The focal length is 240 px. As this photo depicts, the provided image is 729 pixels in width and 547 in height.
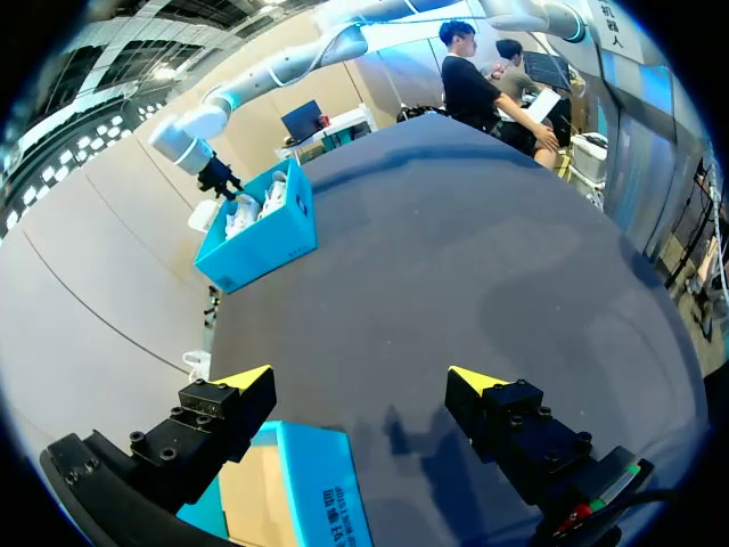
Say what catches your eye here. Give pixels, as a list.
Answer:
- box (324, 491)

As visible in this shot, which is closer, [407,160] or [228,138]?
[407,160]

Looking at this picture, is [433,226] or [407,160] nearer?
[433,226]

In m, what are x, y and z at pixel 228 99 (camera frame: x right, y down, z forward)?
(-0.349, -0.470, 0.425)

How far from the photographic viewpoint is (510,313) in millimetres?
306

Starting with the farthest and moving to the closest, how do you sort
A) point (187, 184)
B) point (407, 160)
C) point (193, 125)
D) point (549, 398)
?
point (187, 184) → point (407, 160) → point (193, 125) → point (549, 398)

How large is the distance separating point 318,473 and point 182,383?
1.643m

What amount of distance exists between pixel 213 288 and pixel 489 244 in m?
2.455

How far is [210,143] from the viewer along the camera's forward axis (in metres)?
1.934

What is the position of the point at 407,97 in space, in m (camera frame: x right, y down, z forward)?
(0.397, -1.599, 1.650)

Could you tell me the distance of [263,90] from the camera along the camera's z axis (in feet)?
1.537

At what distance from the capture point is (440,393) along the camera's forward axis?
0.283 metres

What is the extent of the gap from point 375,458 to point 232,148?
2.972m

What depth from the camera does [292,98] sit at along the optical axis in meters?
1.803

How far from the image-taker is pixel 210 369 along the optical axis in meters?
0.464

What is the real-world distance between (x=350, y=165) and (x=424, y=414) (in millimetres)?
798

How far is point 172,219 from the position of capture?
175.0 centimetres

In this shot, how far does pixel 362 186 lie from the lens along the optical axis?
2.209 feet
